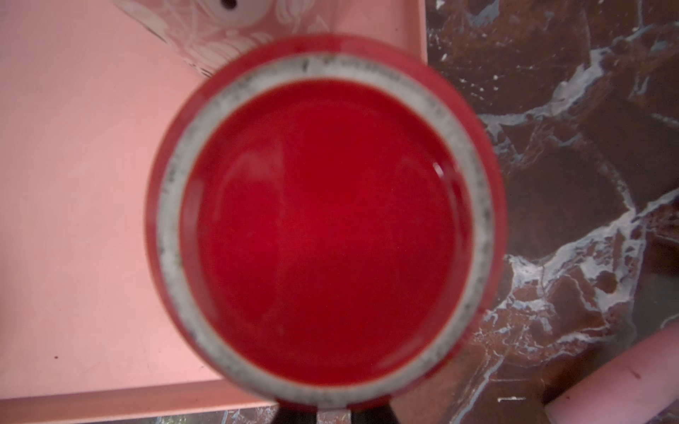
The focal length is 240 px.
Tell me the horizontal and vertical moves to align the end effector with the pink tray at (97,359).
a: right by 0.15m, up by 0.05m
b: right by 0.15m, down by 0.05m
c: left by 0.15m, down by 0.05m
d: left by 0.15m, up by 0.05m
c
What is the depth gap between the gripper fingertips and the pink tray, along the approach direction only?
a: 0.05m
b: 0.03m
b
